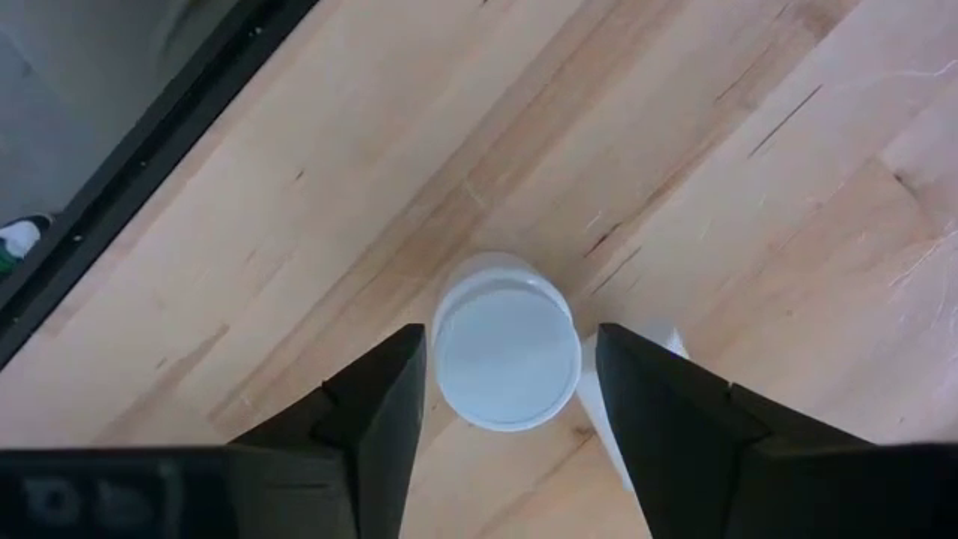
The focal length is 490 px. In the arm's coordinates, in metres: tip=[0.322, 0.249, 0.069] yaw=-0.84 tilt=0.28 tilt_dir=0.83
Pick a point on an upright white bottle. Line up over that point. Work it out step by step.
Upright white bottle: pixel (506, 357)
Spot straight below the gripper: (523, 343)
Error right in the picture ~ -0.003 m
Error up in the picture ~ -0.004 m
Picture right, in the arm's axes = (cos(yaw), sin(yaw)) = (cos(-0.84), sin(-0.84)) = (0.667, -0.745)
Picture up, in the arm's axes = (-sin(yaw), cos(yaw)) = (0.745, 0.667)
Move = error right * picture right + error up * picture up = -0.003 * (0.667, -0.745) + (-0.004) * (0.745, 0.667) = (-0.005, 0.000) m
Goal = tip + move = (0.322, 0.249) + (-0.005, 0.000) = (0.317, 0.249) m
Distance to move = sqrt((-0.005)**2 + 0.000**2) = 0.005 m
Lined up before the move (within 0.02 m)? 0.005 < 0.02, so yes
